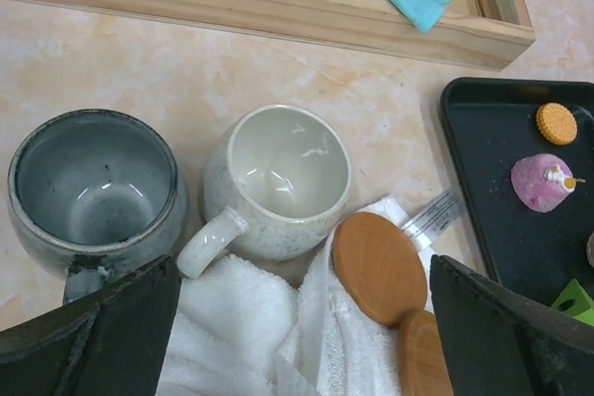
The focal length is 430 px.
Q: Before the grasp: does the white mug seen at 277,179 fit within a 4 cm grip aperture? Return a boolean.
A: False
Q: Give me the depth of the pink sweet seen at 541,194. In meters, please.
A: Somewhere near 0.399 m.
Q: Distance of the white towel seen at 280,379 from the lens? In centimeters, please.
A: Around 22.5 cm.
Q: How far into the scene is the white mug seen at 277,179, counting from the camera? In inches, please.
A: Roughly 13.1 in from the viewpoint.
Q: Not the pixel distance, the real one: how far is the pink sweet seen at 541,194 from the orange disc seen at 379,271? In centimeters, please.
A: They're about 19.6 cm apart.
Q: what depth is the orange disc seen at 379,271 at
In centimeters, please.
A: Depth: 31.4 cm.
